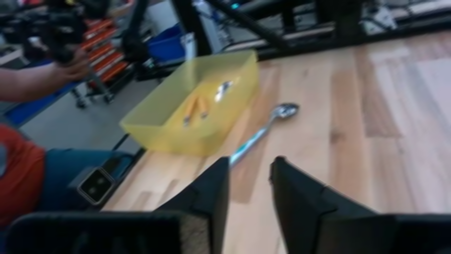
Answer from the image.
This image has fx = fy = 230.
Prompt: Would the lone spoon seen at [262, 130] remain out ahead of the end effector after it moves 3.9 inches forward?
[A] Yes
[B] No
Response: A

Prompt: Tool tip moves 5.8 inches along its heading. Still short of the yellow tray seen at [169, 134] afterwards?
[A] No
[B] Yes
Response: B

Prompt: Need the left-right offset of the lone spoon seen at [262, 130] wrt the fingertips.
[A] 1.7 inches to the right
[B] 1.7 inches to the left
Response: A

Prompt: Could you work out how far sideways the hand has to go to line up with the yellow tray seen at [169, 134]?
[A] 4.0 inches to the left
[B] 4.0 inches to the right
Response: A

